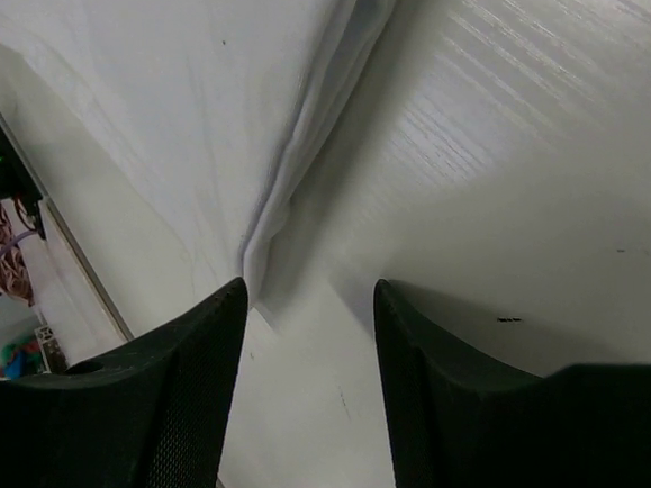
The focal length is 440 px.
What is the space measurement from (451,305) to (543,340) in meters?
0.026

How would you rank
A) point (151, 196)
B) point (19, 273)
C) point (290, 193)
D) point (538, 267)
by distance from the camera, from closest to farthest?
point (538, 267), point (290, 193), point (151, 196), point (19, 273)

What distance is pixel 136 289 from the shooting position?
14.25 inches

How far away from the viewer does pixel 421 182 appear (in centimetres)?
12.2

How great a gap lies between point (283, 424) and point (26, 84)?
390 millimetres

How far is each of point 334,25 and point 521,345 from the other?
96 mm

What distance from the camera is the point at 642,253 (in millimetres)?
89

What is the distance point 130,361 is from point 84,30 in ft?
0.750

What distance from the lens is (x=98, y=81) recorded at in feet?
0.803

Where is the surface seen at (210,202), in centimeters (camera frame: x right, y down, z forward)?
(-5.2, -1.9, 20.1)

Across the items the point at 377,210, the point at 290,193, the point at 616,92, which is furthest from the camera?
the point at 290,193

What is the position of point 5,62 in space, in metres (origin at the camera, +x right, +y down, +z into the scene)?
(-0.322, -0.182, 0.434)

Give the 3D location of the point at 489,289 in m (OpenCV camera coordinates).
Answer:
(0.044, 0.012, 0.118)

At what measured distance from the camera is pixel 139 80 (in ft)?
0.688

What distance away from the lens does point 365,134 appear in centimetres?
13.1

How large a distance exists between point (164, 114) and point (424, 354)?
0.565ft

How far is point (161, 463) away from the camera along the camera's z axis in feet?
0.243

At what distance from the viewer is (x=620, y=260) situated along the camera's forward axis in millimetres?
93

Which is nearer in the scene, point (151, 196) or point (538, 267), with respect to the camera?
point (538, 267)

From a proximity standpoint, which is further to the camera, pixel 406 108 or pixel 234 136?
pixel 234 136

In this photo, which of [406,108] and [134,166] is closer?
[406,108]

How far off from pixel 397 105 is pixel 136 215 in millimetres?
235

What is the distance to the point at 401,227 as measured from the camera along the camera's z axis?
0.133 meters
